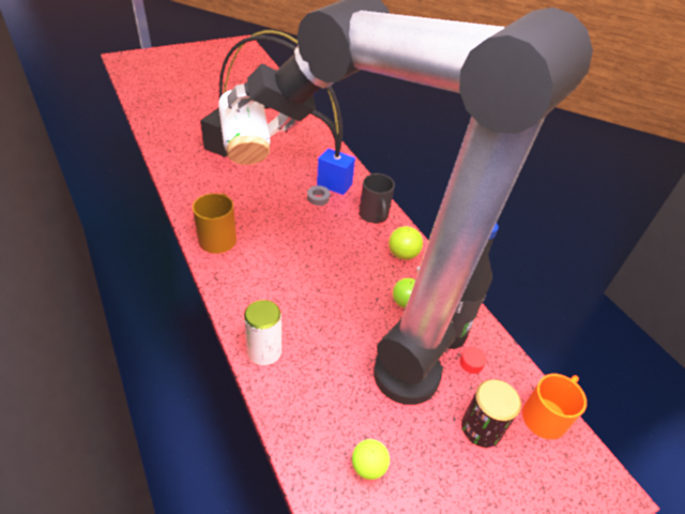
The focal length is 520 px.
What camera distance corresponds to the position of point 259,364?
979 millimetres

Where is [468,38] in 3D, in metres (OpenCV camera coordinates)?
(0.134, -0.233, 0.554)

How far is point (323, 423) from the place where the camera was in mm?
913

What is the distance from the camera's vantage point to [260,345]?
0.934m

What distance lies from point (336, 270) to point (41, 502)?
771 millimetres

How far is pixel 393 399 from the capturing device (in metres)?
0.946

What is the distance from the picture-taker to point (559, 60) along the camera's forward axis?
19.15 inches

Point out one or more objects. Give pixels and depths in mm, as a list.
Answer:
- can (490, 413): 830 mm
- cylinder (473, 360): 1000 mm
- mug (376, 201): 1242 mm

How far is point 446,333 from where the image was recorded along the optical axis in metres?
0.897

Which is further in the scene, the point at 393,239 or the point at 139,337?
the point at 139,337

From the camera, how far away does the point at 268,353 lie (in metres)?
0.956

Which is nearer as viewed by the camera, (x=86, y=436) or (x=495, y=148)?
(x=495, y=148)

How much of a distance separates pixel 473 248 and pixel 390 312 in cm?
43.8

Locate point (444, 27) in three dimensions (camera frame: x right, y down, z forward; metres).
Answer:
(0.115, -0.259, 0.586)

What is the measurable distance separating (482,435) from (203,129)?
3.382ft

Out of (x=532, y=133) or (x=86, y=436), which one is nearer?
(x=532, y=133)

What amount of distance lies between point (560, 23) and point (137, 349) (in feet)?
5.644

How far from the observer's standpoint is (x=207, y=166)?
1402 mm
